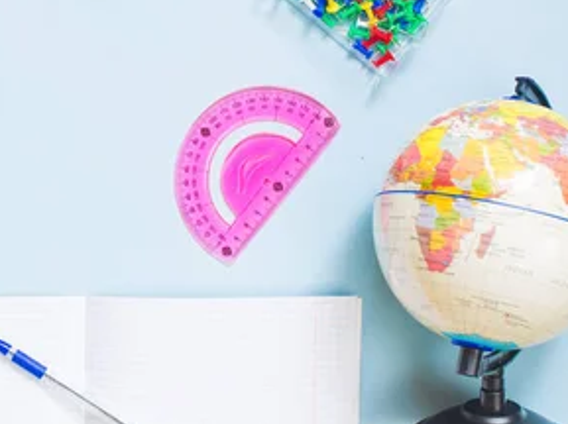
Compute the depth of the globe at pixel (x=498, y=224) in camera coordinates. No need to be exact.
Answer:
939mm
